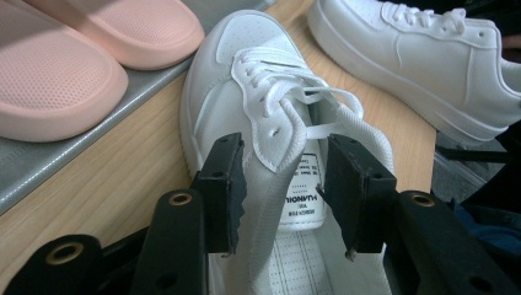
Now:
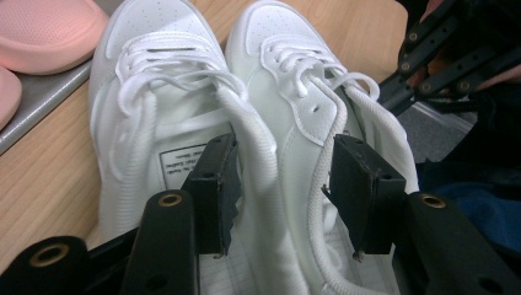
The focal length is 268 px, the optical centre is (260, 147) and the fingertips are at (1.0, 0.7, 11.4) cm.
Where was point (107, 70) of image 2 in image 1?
[219, 73]
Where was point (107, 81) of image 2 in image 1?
[220, 83]
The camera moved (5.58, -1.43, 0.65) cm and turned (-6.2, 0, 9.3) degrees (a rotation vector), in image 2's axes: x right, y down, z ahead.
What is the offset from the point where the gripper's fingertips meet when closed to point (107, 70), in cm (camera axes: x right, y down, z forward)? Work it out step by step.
Same point in image 1: (219, 73)
Lens distortion: small
Corrected for the turn = (219, 73) rotated by (6.2, 0, -9.3) degrees = (203, 49)
Disparity in x = 203 - 107 = 96 px
Pixels from centre = 203 - 260 = -57 px
Depth = (focal length · move right - pixels from centre · move ahead) / disparity = (268 · 5.58 - (-57) · 0.65) / 96 = (1495.44 - (-37.05)) / 96 = 1532.49 / 96 = 16.0 cm
Right of the camera = (x - centre x) · depth / focal length = (107 - 260) · 16.0 / 268 = -9.1 cm
Down from the camera = (y - centre y) · depth / focal length = (70 - 147) · 16.0 / 268 = -4.6 cm
Offset = (right, down, depth) - fingertips = (-9.1, -4.6, 16.0) - (1.0, 0.7, 11.4) = (-10.1, -5.3, 4.6) cm
If I closed now, would that point be between the fingertips? no
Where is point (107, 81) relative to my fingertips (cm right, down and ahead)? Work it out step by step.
Same point in image 1: (220, 83)
Lens distortion: small
Corrected for the turn = (220, 83) rotated by (6.2, 0, -9.3) degrees = (206, 59)
Disparity in x = 206 - 107 = 99 px
Pixels from centre = 206 - 260 = -54 px
Depth = (focal length · move right - pixels from centre · move ahead) / disparity = (268 · 5.58 - (-54) · 0.65) / 99 = (1495.44 - (-35.1)) / 99 = 1530.54 / 99 = 15.5 cm
Right of the camera = (x - centre x) · depth / focal length = (107 - 260) · 15.5 / 268 = -8.8 cm
Down from the camera = (y - centre y) · depth / focal length = (81 - 147) · 15.5 / 268 = -3.8 cm
Offset = (right, down, depth) - fingertips = (-8.8, -3.8, 15.5) - (1.0, 0.7, 11.4) = (-9.8, -4.5, 4.1) cm
If I closed now, would that point be between the fingertips? no
